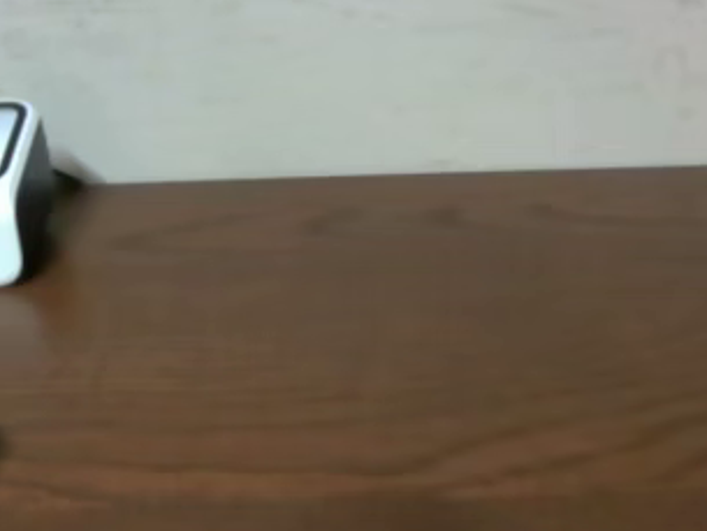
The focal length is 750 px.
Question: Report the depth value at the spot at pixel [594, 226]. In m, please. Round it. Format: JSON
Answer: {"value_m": 0.54}

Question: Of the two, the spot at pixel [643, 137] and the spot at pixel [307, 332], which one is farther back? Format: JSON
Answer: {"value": "spot at pixel [643, 137]"}

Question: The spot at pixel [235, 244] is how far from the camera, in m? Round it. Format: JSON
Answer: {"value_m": 0.52}

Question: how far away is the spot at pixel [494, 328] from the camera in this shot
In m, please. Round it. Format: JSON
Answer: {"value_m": 0.43}

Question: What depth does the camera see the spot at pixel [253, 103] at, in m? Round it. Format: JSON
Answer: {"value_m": 0.59}

